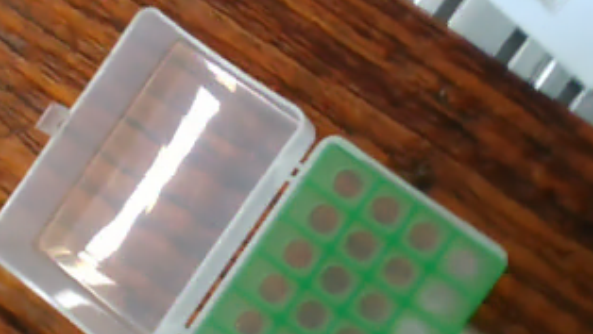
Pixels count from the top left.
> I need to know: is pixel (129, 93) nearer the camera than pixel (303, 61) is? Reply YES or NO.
YES.
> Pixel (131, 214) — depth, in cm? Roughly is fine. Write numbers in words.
Forty-six centimetres.
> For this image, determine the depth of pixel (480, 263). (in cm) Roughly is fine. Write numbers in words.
Thirty-three centimetres.
